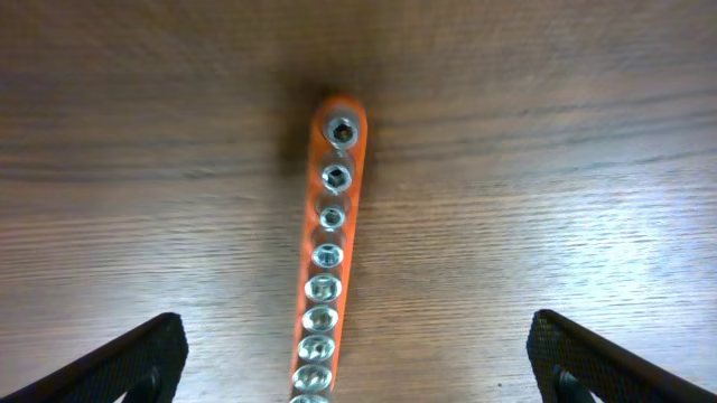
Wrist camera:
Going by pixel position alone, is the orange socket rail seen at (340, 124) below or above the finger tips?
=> Above.
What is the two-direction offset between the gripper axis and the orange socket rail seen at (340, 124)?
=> Left 0.4 centimetres; up 4.8 centimetres.
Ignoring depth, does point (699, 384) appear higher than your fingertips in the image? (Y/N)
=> N.
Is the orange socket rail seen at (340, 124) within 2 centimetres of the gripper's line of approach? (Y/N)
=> N.
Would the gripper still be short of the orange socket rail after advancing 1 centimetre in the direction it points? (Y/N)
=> Y.
